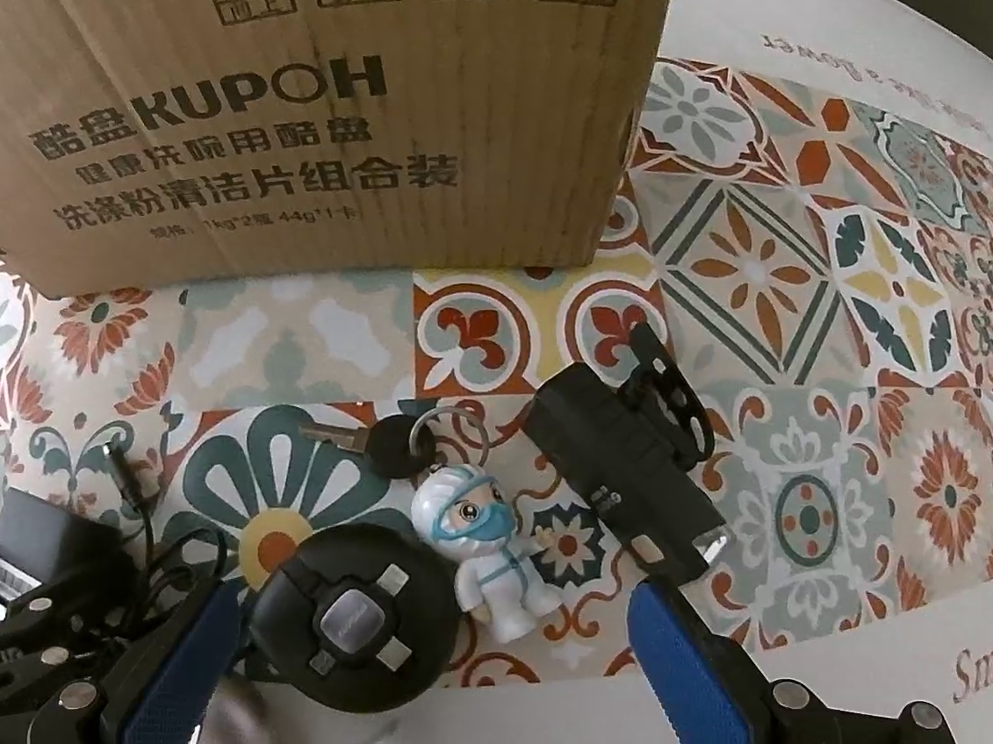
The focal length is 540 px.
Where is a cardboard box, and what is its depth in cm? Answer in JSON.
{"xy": [251, 52], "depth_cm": 9.2}
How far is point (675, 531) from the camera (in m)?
0.134
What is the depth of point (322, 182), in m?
0.139
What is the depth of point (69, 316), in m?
0.200
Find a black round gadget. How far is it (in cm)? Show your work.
Location: (354, 618)
Edges: (282, 563), (441, 672)
Apparent span = sqrt((441 - 282)^2 + (672 - 563)^2) = 193 px
Real span ≈ 5.2 cm
Depth = focal length * real span / apparent span = 540 * 5.2 / 193 = 14.5 cm
